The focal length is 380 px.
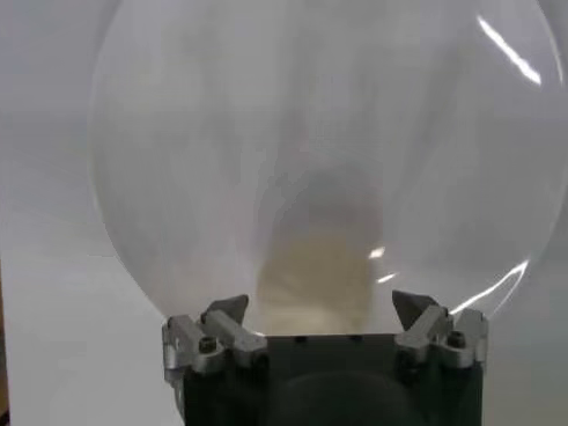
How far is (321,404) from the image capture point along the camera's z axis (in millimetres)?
125

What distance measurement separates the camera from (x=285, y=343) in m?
0.166

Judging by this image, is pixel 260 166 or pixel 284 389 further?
pixel 260 166

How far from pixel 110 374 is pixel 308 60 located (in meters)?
0.271

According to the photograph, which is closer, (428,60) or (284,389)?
(284,389)

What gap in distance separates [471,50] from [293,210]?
0.164m

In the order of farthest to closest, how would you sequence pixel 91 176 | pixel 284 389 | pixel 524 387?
1. pixel 524 387
2. pixel 91 176
3. pixel 284 389

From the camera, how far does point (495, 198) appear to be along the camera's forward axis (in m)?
0.265

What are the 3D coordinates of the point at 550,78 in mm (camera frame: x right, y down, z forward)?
(177, -90, 241)

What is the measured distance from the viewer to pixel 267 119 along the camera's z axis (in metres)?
0.268

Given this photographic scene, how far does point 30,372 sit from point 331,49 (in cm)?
32.2

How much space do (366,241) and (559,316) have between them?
0.552 feet

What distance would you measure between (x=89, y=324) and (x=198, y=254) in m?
0.100

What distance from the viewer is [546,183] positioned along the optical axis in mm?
252

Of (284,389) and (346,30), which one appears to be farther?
(346,30)

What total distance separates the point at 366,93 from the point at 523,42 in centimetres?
10.7

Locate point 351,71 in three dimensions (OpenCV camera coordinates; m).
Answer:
(0.047, -0.098, 0.263)

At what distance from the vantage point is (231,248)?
0.278 meters

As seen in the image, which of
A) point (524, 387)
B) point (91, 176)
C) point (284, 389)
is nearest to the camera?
point (284, 389)

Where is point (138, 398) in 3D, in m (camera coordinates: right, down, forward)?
(-0.111, 0.141, 0.294)

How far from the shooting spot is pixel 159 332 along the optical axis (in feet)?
0.948

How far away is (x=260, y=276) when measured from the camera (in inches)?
11.05

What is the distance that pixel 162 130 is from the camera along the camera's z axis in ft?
0.866
